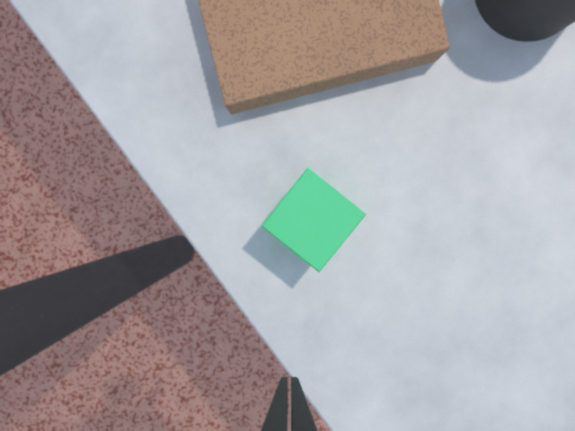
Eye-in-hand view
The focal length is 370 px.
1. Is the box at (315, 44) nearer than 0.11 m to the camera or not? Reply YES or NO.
NO
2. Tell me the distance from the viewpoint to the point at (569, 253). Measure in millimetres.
270 mm
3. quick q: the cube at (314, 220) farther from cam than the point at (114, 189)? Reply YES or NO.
NO
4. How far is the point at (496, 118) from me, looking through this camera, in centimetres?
26.7 cm
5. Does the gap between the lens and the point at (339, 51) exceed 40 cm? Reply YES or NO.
NO
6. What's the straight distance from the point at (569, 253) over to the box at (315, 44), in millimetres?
234 mm
